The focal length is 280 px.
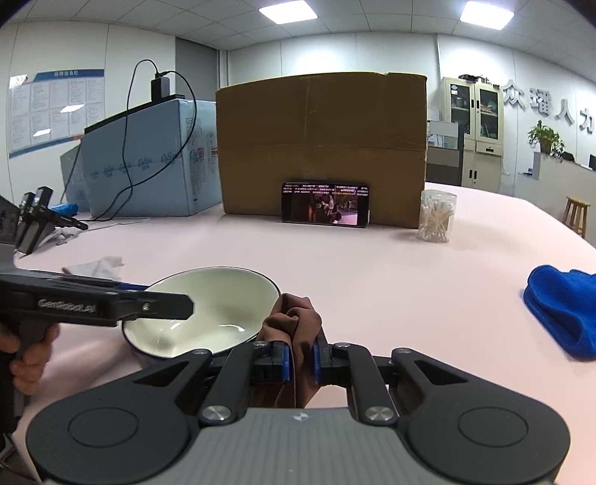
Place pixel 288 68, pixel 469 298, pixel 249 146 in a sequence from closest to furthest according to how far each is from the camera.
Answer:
pixel 469 298 < pixel 249 146 < pixel 288 68

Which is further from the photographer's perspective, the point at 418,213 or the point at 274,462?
the point at 418,213

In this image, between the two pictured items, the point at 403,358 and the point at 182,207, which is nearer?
the point at 403,358

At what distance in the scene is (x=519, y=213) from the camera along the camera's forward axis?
0.637m

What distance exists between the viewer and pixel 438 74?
9.585ft

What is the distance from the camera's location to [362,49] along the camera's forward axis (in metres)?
3.136

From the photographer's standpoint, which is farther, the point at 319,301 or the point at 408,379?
the point at 319,301

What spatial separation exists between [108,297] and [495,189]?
4101 millimetres

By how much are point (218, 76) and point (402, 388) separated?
504.1 cm

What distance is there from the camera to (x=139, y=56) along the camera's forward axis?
228.0 centimetres

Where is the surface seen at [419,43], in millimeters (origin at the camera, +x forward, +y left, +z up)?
(2806, -1740, 3191)

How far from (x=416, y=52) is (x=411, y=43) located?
0.549ft

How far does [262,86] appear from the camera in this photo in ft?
1.525

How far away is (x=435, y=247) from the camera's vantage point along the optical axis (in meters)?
0.408

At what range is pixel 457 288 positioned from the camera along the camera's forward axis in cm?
29.4

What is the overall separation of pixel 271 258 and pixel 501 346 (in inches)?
11.99

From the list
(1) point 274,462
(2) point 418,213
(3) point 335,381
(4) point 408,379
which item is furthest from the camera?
(2) point 418,213

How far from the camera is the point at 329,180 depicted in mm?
506

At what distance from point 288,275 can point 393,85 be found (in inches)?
14.77

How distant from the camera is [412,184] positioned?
456 millimetres

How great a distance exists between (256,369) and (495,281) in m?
0.343

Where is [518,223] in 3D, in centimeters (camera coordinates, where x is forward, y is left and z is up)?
(54.6, -56.0, 10.5)

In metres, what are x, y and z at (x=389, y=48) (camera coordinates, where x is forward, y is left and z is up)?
(2.999, -1.302, 3.133)
